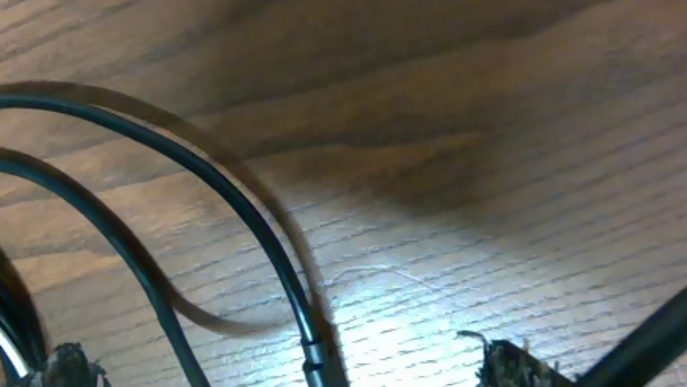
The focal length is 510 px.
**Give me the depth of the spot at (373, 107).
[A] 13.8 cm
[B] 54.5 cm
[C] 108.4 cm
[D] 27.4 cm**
A

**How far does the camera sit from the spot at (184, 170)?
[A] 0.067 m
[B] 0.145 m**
B

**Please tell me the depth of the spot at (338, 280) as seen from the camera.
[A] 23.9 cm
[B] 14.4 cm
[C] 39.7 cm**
B

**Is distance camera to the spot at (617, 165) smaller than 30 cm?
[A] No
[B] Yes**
B

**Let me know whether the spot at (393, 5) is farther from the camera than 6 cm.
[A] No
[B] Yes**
B

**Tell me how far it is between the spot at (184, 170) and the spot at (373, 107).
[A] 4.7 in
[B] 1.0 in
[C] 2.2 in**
C

